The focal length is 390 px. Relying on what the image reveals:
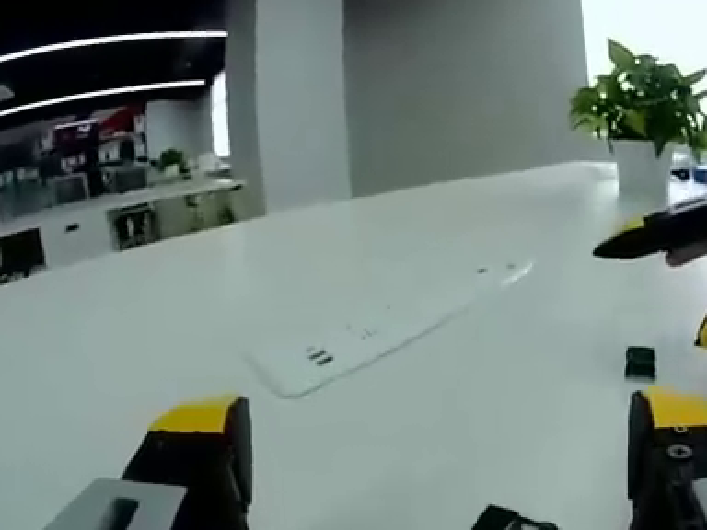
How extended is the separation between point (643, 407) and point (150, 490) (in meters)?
0.118

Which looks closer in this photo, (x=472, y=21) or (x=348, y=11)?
(x=472, y=21)

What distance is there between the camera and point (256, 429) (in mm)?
205

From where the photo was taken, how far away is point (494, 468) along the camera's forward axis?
156mm

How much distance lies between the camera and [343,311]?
1.136 feet

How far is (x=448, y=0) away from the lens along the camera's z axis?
2.416m

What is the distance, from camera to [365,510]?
14.6cm

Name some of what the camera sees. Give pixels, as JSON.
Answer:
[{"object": "broad white table", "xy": [100, 365]}]

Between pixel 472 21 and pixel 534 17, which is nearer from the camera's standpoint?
pixel 534 17

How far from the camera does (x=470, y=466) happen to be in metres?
0.161

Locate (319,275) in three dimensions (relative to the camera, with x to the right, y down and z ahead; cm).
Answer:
(-3.9, 1.2, 44.8)

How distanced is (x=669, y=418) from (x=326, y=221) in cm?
68.5

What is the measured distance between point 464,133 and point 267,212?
4.992 feet

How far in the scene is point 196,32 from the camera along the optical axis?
4001mm

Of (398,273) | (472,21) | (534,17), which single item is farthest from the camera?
(472,21)

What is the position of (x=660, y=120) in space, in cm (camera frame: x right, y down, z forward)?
(63.0, -29.4, 58.8)

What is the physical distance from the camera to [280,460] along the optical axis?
0.180m

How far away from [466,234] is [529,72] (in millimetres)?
2206
